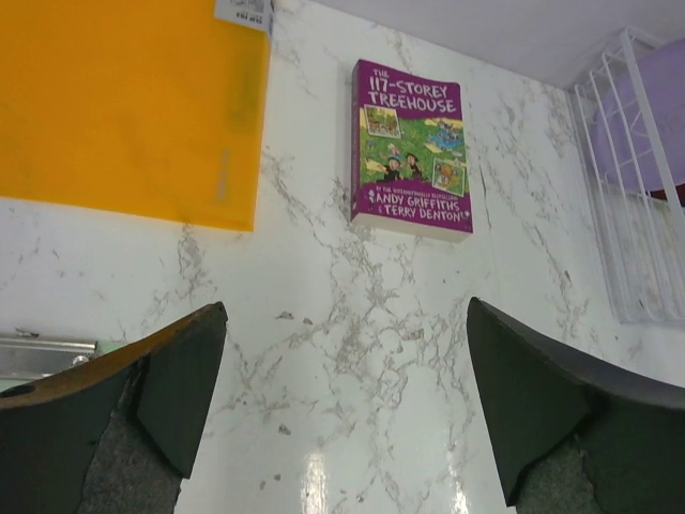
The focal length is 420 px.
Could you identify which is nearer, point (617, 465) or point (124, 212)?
point (617, 465)

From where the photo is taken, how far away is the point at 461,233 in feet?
1.446

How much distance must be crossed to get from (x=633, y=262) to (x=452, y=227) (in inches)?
12.56

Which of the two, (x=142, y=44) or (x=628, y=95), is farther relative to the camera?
(x=628, y=95)

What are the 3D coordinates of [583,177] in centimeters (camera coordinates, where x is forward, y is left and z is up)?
(59.6, -33.7, 11.7)

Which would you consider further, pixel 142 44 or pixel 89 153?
pixel 142 44

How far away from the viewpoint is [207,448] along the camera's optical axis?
306mm

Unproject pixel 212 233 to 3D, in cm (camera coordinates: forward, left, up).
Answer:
(36.3, 11.8, 2.1)

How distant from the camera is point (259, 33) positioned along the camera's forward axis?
0.436 metres

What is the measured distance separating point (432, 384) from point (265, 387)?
0.515 feet

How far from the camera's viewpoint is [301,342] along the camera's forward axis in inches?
14.16

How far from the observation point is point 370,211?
404 millimetres

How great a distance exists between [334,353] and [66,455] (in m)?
0.306

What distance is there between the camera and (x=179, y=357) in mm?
109

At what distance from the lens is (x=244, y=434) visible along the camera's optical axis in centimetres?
31.8

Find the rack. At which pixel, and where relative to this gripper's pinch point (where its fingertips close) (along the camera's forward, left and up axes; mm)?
(632, 214), offset (460, -418, 83)

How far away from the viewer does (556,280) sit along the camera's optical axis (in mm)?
502

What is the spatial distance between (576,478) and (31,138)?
0.411m
